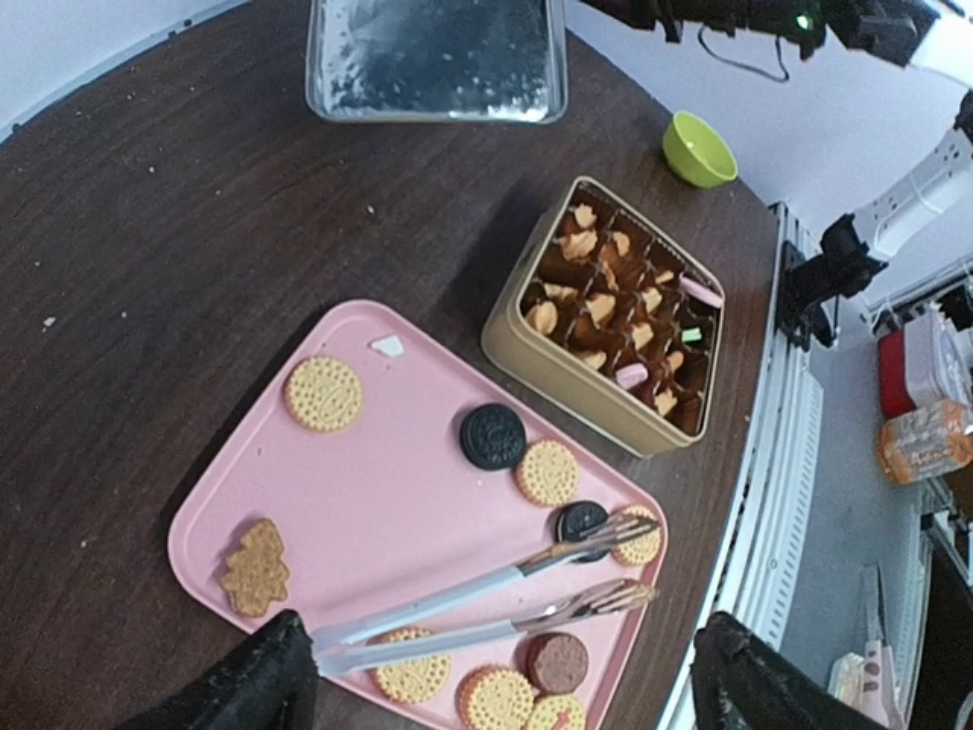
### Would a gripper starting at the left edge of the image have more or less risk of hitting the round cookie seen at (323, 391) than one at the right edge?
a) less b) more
b

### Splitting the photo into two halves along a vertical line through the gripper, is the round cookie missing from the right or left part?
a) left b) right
b

